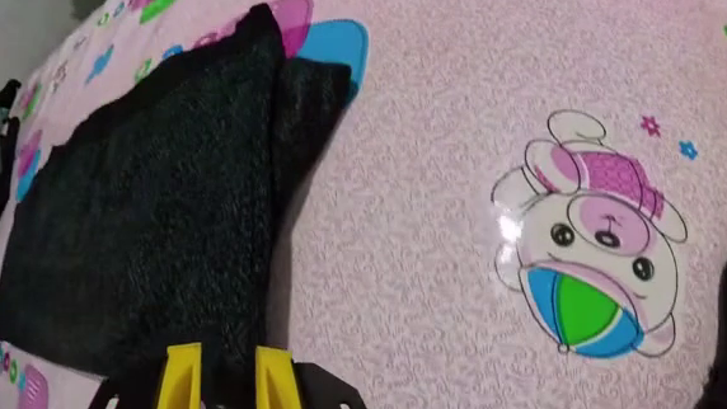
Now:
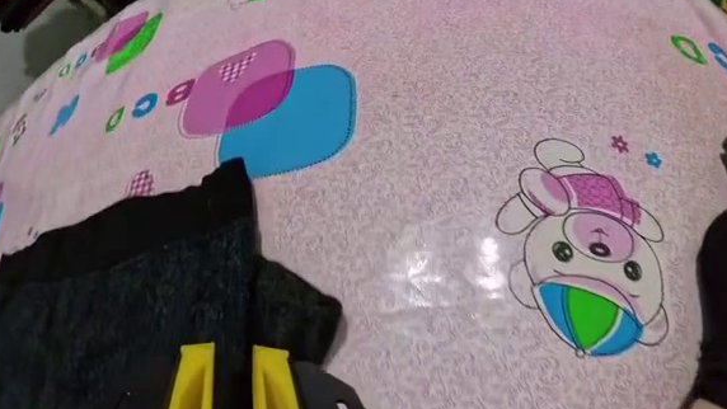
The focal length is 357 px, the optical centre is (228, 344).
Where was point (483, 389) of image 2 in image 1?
[449, 368]
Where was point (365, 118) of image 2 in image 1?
[372, 76]
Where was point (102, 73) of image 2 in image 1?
[136, 22]
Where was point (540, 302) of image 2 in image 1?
[526, 287]
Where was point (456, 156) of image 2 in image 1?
[460, 121]
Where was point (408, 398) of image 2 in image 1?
[372, 365]
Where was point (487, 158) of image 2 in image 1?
[492, 124]
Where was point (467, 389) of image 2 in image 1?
[432, 365]
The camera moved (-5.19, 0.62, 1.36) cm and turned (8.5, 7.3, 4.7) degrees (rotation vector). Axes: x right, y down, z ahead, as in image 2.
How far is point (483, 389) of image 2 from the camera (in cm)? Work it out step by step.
Same point in image 1: (449, 368)
Lens distortion: too large to triangulate
Depth by eye ≈ 19.6 cm
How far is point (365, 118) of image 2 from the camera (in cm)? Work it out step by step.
Same point in image 1: (372, 76)
Lens distortion: too large to triangulate
Depth by eye ≈ 27.2 cm
